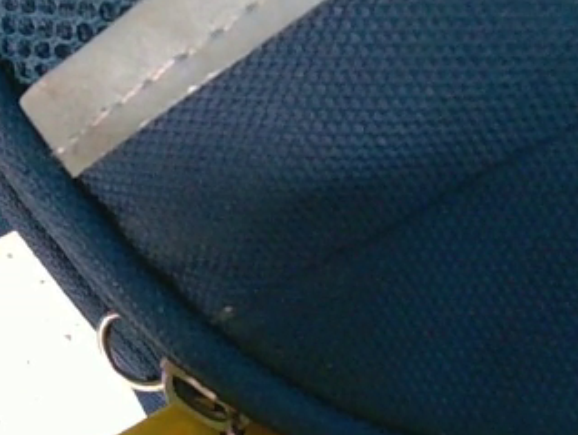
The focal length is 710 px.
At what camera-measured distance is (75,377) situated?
0.687 ft

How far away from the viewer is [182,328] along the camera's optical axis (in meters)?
0.080

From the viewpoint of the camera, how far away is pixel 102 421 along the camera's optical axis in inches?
8.23

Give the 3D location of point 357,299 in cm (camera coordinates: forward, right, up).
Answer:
(8.0, 0.7, -0.9)

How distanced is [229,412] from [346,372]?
14mm

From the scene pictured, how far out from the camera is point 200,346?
80mm

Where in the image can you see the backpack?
[515,190]

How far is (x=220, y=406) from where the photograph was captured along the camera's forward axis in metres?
0.081

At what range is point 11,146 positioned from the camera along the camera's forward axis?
0.076m

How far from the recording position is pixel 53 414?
0.690 ft

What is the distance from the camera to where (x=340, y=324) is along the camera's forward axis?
81 millimetres

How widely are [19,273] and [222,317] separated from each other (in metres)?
0.148

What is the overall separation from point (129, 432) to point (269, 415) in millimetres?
17

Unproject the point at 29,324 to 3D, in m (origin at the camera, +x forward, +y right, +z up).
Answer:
(0.210, -0.078, -0.032)
